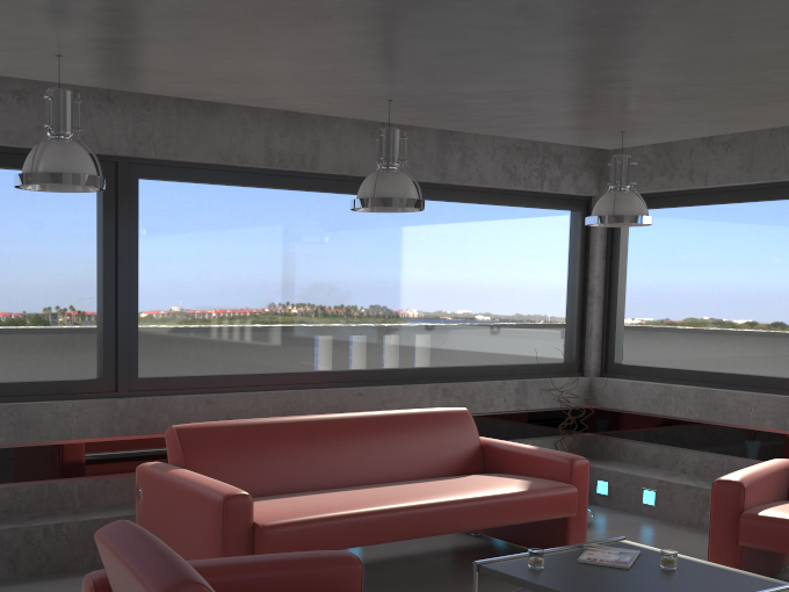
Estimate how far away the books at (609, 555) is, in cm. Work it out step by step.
Edges: (582, 552), (636, 559)
True span ≈ 25.3 cm
Apparent span = √((636 - 582)² + (559 - 552)²) = 54 px
Focal length ≈ 1030 px
Distance = focal length · true span / apparent span = 1030 · 25.3 / 54 = 482.6 cm
